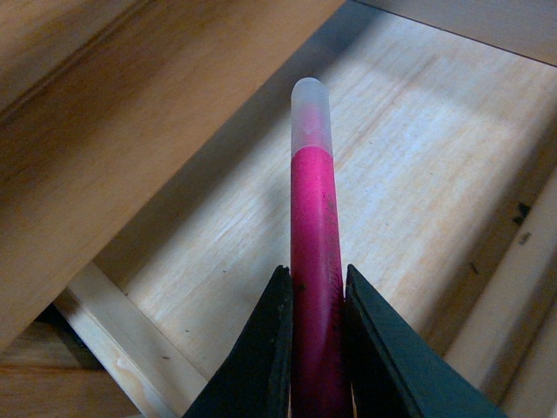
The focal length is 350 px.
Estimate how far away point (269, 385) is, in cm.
6.0
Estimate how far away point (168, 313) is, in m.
0.227
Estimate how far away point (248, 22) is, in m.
0.128
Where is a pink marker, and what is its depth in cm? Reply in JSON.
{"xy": [319, 394], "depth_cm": 7.6}
